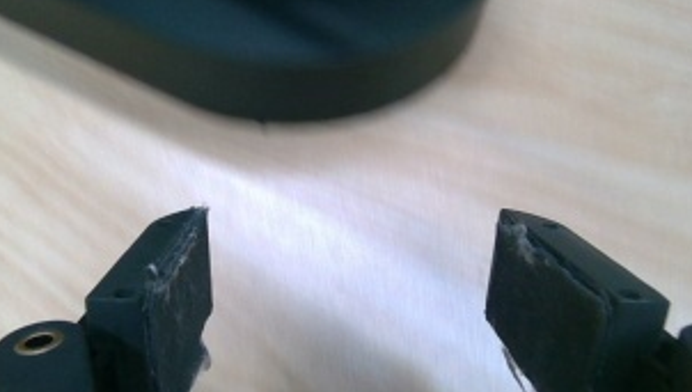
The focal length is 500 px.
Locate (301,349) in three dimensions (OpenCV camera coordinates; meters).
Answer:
(-0.012, 0.041, 0.129)

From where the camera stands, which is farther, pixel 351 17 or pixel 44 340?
pixel 351 17

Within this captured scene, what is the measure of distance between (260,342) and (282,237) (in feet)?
0.105

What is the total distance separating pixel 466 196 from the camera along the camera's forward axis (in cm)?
15.9

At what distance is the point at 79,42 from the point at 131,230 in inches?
3.01

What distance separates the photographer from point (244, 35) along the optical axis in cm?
18.9

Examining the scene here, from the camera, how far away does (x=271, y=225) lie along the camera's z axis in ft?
0.486

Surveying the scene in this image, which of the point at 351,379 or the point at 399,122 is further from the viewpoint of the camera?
the point at 399,122

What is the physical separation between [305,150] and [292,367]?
0.231 ft

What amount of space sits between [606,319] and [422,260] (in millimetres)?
77

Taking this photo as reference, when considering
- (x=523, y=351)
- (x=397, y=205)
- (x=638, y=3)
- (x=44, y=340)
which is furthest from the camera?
(x=638, y=3)

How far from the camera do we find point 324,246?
146 millimetres

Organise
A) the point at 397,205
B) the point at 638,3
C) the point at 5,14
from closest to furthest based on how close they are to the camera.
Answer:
the point at 397,205
the point at 5,14
the point at 638,3

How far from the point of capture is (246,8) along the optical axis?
0.197m

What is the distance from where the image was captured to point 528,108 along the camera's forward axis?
180 mm

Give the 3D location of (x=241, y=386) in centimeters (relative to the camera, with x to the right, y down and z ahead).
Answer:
(-2.7, 4.9, 12.3)

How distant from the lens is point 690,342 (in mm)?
65

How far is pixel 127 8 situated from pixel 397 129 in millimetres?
118

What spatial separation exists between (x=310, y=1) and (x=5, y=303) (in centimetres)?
15.1

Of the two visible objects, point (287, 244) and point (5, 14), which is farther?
point (5, 14)

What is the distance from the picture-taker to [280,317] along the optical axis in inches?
5.24

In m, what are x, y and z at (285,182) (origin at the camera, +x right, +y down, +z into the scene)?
(-0.019, -0.004, 0.157)

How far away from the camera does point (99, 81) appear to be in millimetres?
174
